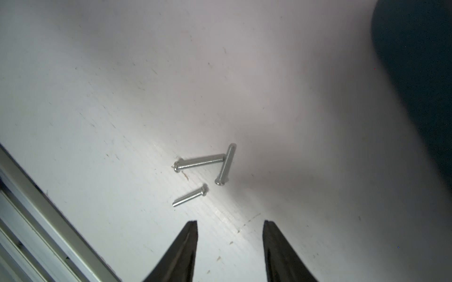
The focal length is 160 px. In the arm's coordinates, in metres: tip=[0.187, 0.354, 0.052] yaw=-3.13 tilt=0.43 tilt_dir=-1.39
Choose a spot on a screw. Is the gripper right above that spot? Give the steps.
Screw: at (201, 191)
Where the gripper would land: (231, 198)
Error right in the picture ≈ -0.027 m
Error up in the picture ≈ 0.006 m
Picture right, in the arm's axes = (cos(yaw), sin(yaw)) = (cos(-3.13), sin(-3.13)) = (-1.000, -0.012)
Picture up, in the arm's axes = (-sin(yaw), cos(yaw)) = (0.012, -1.000)
Move = error right * picture right + error up * picture up = -0.027 * (-1.000, -0.012) + 0.006 * (0.012, -1.000) = (0.027, -0.006) m
Goal = tip + move = (0.187, 0.354) + (0.027, -0.006) = (0.214, 0.348) m
Length of the move = sqrt(0.027^2 + (-0.006)^2) = 0.028 m
Lined up (within 0.02 m)? 0.028 >= 0.02, so no
